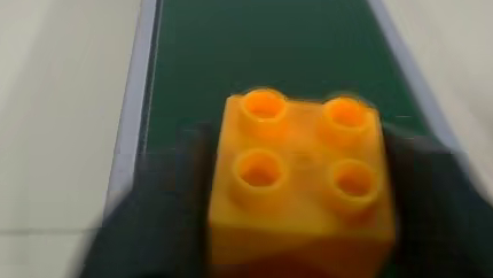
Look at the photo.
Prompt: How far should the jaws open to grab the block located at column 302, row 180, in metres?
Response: 0.032 m wide.

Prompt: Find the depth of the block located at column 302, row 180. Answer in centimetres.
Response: Roughly 8.2 cm from the viewpoint.

